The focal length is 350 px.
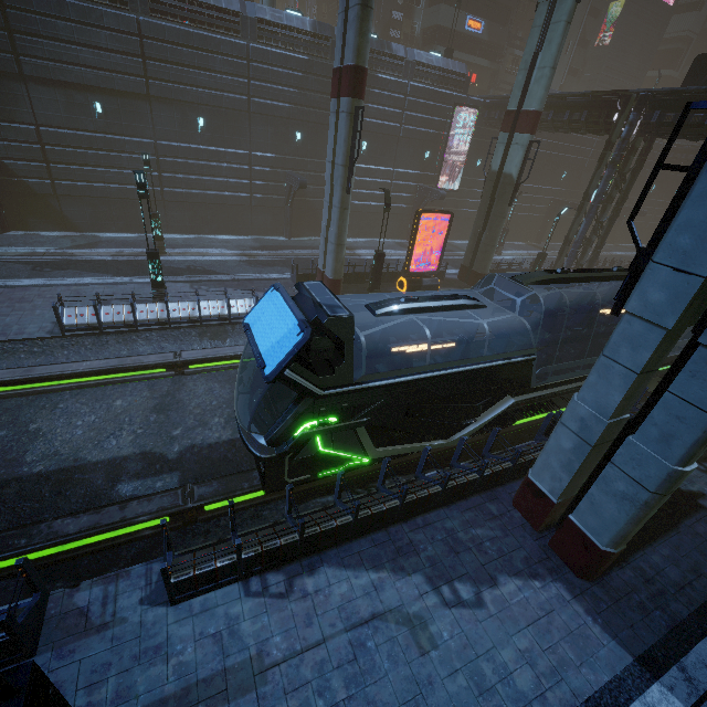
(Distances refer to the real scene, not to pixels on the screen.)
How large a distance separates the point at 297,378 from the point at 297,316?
1.21 m

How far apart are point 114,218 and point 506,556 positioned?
29.1 m

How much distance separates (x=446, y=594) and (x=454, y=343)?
5.36 metres

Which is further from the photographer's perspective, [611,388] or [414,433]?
[414,433]

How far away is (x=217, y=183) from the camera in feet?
83.4

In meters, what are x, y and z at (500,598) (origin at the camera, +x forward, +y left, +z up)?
(7.35, -3.07, -5.09)

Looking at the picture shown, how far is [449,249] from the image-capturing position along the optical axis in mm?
33344

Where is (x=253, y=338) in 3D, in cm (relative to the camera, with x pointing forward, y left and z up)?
(762, 216, 32)

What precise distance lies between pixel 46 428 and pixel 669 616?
55.2 ft

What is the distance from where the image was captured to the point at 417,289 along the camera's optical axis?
21.5 metres

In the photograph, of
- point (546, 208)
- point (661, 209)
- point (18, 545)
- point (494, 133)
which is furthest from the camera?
point (661, 209)

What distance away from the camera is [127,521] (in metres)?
8.05

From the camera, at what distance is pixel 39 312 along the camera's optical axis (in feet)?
47.6

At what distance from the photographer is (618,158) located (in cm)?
2192

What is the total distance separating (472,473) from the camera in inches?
363

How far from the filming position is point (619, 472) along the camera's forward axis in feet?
22.3

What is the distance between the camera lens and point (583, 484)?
8.04 m

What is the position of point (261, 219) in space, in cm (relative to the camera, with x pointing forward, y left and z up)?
(2811, 733, 1067)

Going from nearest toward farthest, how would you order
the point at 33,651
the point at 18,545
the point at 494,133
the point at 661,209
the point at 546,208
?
1. the point at 33,651
2. the point at 18,545
3. the point at 494,133
4. the point at 546,208
5. the point at 661,209

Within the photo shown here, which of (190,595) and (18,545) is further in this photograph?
(18,545)

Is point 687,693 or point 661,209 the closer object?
point 687,693

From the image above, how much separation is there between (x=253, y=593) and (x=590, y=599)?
707cm

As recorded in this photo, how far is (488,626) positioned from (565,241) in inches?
1029
